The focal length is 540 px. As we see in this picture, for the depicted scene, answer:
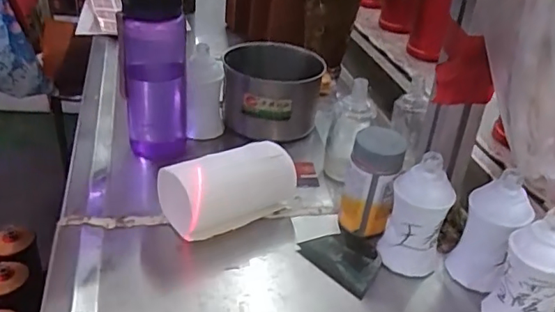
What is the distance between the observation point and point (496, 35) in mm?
434

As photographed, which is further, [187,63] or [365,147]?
[187,63]

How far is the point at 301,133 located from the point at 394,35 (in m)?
0.437

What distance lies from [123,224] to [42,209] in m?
1.035

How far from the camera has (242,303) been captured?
46.7cm

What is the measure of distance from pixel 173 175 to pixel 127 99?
15.8cm

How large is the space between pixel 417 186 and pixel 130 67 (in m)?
0.374

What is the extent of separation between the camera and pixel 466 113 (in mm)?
525

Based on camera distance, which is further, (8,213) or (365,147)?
(8,213)

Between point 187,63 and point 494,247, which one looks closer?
point 494,247

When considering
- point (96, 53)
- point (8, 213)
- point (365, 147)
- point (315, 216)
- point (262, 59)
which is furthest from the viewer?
point (8, 213)

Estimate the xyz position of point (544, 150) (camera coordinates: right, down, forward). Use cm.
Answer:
(19.1, -0.4, 38.3)

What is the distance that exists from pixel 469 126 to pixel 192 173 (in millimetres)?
279

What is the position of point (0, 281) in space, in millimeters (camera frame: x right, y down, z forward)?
(-522, 237, 1008)

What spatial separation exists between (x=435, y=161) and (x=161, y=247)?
271 millimetres

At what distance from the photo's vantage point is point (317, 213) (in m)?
0.593

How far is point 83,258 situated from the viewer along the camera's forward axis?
0.503 meters

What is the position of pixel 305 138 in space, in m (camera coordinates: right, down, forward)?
(0.037, -0.024, 0.723)

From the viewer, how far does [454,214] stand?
576 mm

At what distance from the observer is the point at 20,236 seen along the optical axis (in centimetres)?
111.0

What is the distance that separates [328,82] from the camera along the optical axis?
85.3 centimetres

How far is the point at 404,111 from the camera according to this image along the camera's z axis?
2.070 feet

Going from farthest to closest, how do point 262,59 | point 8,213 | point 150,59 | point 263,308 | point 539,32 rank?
point 8,213, point 262,59, point 150,59, point 263,308, point 539,32
